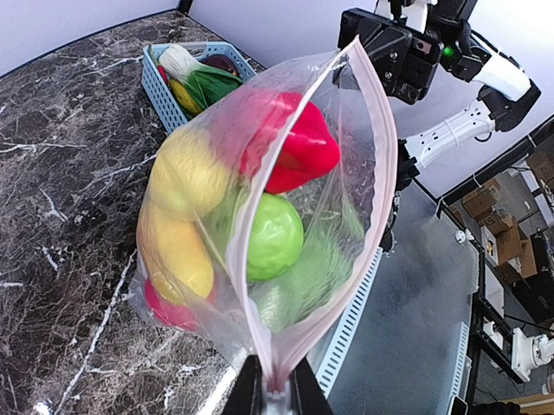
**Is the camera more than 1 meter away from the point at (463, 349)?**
No

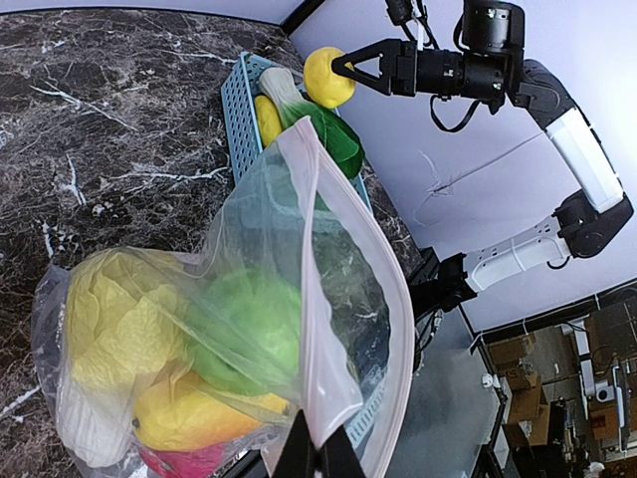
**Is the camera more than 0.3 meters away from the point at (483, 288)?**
Yes

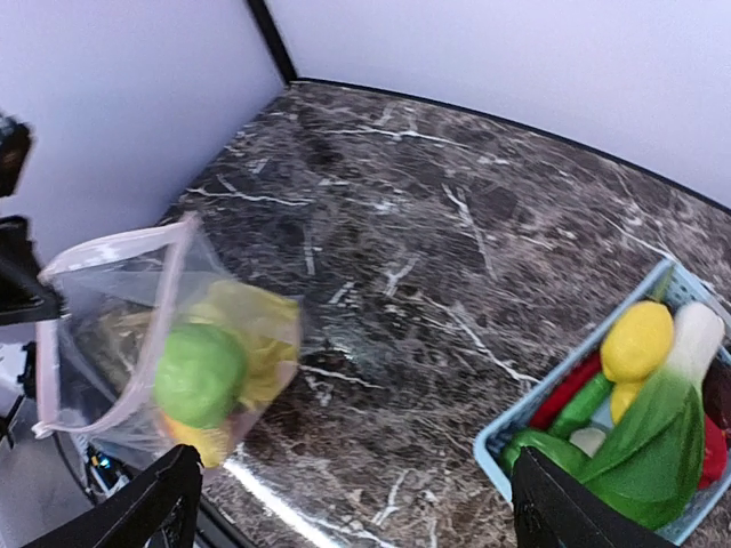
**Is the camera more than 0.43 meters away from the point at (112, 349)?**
No

